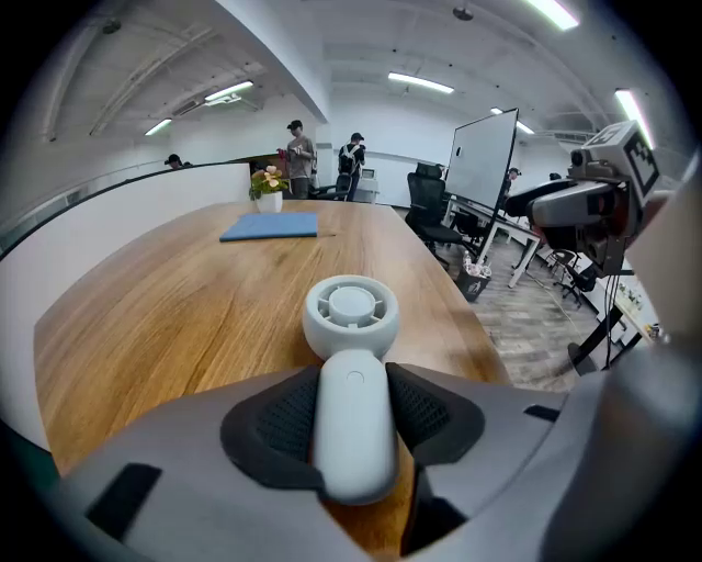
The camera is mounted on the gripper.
How much extra distance from the camera does the spot at pixel 414,199 have compared with the spot at pixel 296,341? Answer: 1578 millimetres
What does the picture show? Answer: A wide-angle view of an office, with a gripper holding a small light-colored device over a wooden table and people in the background.
Need the farther of the spot at pixel 415,328 and the small white plastic fan at 352,314 from the camera. Answer: the spot at pixel 415,328
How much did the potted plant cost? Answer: The photo can't show what the plant cost.
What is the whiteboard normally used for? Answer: It's used for writing and drawing with erasable markers.
Depth reading at the spot at pixel 239,154? Answer: 3414 millimetres
